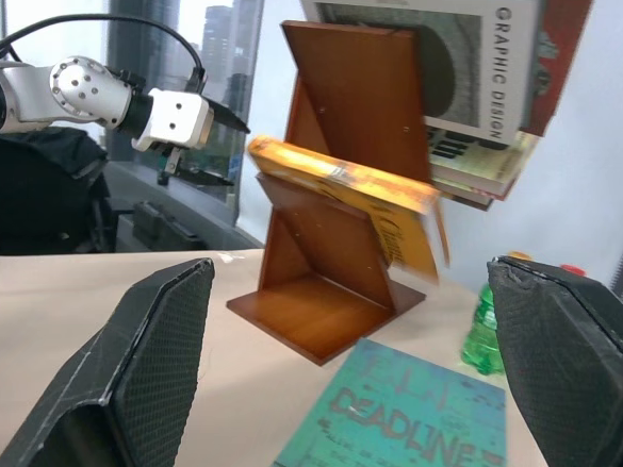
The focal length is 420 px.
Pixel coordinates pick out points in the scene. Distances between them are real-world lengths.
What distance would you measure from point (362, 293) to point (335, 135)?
0.243 meters

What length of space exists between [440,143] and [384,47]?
0.185m

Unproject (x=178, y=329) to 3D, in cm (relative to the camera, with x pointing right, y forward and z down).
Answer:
(-2.5, 8.0, 1.8)

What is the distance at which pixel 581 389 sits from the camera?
0.066m

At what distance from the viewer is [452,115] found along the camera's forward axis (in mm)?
460

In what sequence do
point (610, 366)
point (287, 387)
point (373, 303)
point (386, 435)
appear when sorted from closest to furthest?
point (610, 366) < point (386, 435) < point (287, 387) < point (373, 303)

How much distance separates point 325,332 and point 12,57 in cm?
45.9

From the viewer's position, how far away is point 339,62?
479mm

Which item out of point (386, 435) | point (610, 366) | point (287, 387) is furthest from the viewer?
point (287, 387)

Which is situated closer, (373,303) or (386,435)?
(386,435)

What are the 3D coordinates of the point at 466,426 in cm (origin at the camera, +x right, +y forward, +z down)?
(14.2, 38.4, 17.6)

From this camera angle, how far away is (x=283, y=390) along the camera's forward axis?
1.455 ft

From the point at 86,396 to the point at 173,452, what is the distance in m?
0.025

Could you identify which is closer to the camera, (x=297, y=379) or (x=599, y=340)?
(x=599, y=340)

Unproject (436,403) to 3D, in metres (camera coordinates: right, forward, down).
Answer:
(0.121, 0.409, 0.166)

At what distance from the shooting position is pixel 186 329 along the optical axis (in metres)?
0.085

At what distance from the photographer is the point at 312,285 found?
67.5 centimetres

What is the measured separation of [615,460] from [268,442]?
0.358 meters

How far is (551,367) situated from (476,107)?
16.07 inches

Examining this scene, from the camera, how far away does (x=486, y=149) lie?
525 mm

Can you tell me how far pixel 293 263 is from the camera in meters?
0.683

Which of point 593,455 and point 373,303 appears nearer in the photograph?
point 593,455

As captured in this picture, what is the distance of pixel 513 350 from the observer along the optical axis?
8.9 centimetres
